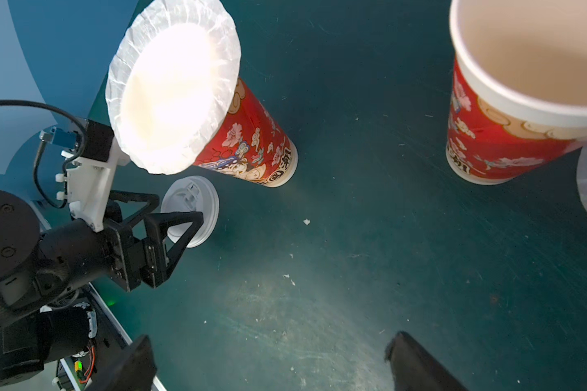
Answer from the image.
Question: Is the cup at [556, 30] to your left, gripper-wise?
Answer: No.

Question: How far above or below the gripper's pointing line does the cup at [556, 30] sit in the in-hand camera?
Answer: Up: 0.096 m.

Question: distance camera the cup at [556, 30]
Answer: 0.107 m.

